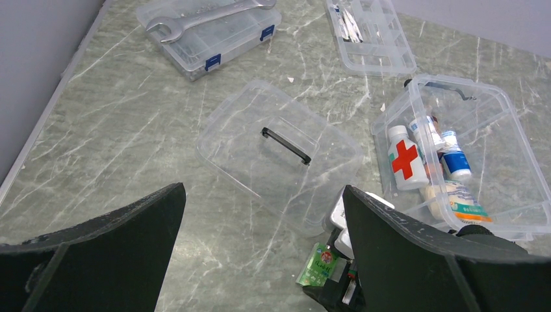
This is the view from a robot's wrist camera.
1. Held up as a printed transparency and seen from its printed side, which side of the spanner would the white bottle at (406, 162) be on, left or right?
Right
2. The spanner would vanish from the frame earliest under a pan in which direction, left or right?
Right
3. Claim one: the white bottle at (406, 162) sits left of the lid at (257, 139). Claim two: the white bottle at (406, 162) sits right of the lid. Which claim is true, the second claim or the first claim?
The second claim
